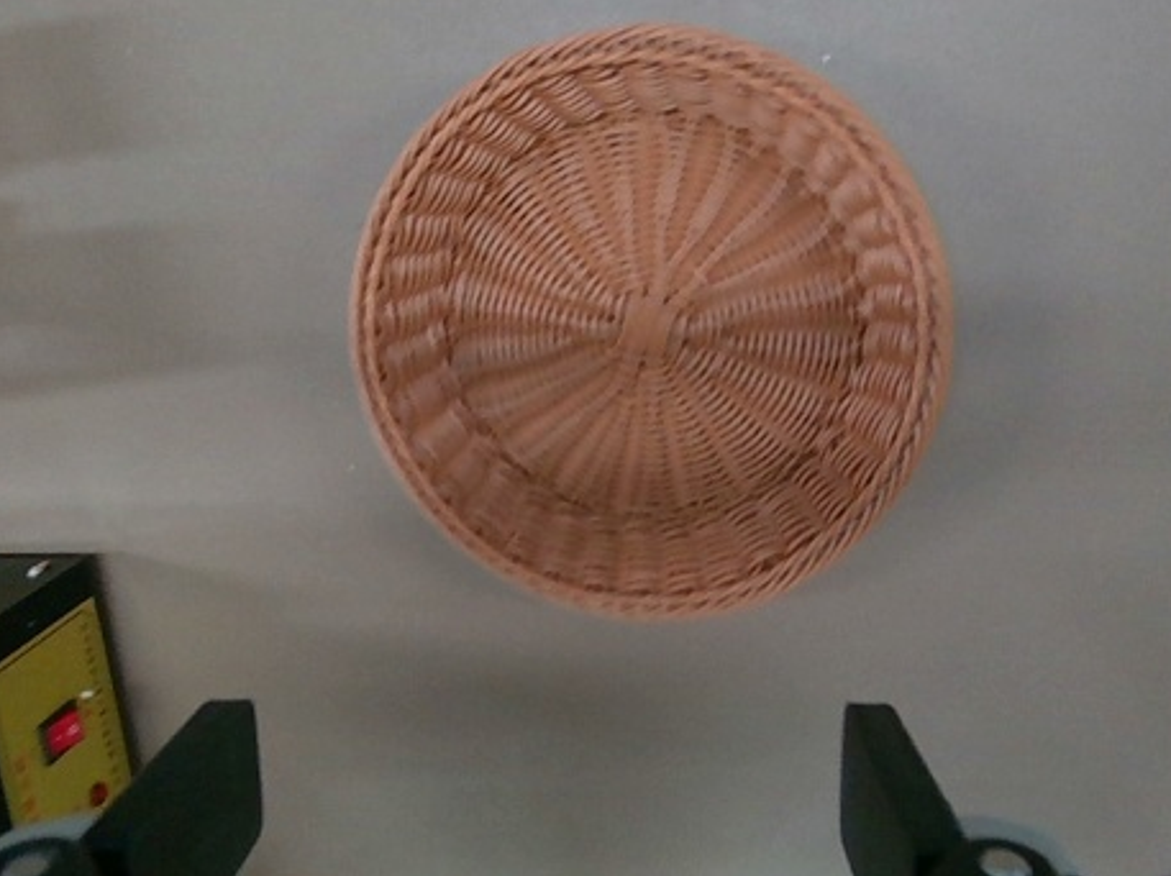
How wide should I open the fingers to get around the basket seen at (652, 349)? approx. 28.8 centimeters
What's the range from the camera to the basket seen at (652, 349)? approx. 52.7 centimeters
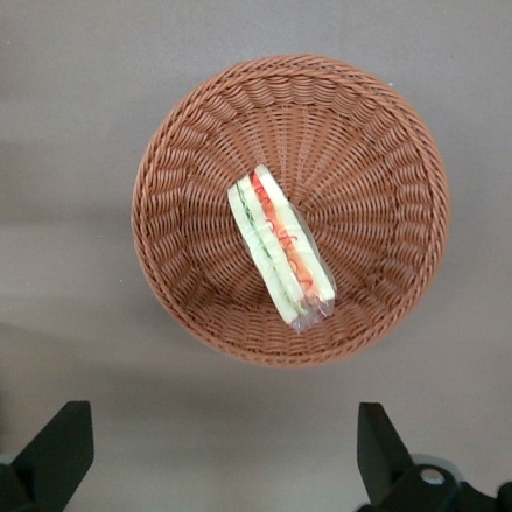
How wide should I open the fingers to get around the sandwich seen at (279, 259)? approx. 5.4 centimeters
What's the range from the camera to the round reddish-brown basket seen at (376, 153)? approx. 44.3 centimeters
